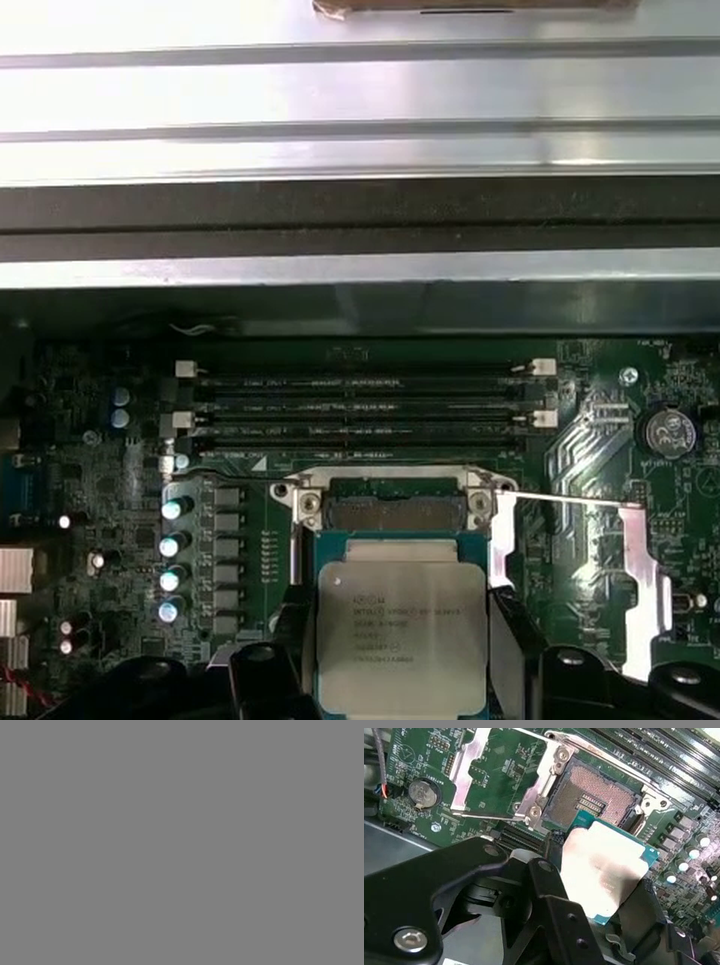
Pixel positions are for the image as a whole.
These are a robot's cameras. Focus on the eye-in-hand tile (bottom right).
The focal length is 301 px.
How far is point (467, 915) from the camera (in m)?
0.103
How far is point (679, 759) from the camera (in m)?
0.205
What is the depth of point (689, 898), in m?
0.275
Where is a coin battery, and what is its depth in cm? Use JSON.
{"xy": [423, 793], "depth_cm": 21.7}
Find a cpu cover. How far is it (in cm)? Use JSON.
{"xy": [497, 763], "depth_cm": 21.1}
